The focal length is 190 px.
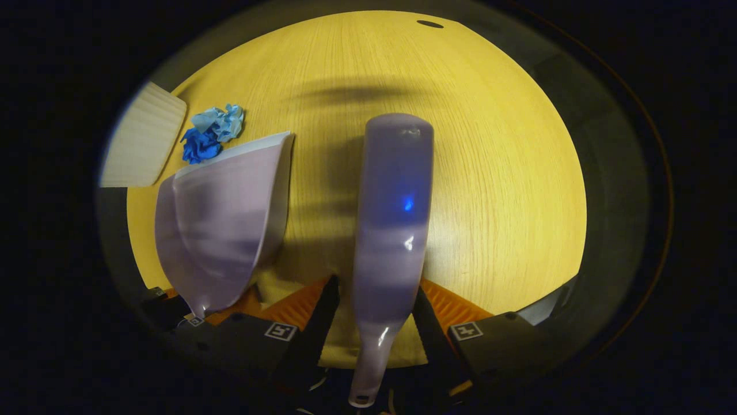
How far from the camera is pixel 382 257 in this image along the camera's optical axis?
0.098 metres

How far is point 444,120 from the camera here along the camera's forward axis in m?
0.143

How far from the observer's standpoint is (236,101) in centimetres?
14.7

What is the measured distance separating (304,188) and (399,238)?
9.6 cm

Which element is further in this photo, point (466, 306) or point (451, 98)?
point (451, 98)

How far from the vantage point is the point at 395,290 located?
100mm

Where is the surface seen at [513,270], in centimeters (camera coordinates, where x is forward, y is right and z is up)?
(14.5, 15.4, -7.2)

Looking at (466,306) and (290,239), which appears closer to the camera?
(466,306)

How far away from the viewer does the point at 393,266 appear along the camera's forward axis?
98mm

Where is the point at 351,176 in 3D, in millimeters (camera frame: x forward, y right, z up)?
(147, -15, 33)

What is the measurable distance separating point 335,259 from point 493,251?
14.8cm

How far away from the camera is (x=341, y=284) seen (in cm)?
14.8

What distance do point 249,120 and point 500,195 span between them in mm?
275

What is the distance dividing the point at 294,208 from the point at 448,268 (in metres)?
0.148

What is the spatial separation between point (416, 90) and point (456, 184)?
0.114 m

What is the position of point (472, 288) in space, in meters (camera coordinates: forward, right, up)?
(0.147, 0.100, -0.086)

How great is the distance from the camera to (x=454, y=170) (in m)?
0.144

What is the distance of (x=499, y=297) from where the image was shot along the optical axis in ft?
0.480

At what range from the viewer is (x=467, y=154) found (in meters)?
0.143

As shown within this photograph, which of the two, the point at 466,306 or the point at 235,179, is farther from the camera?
the point at 235,179

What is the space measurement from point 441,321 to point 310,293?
0.087 metres
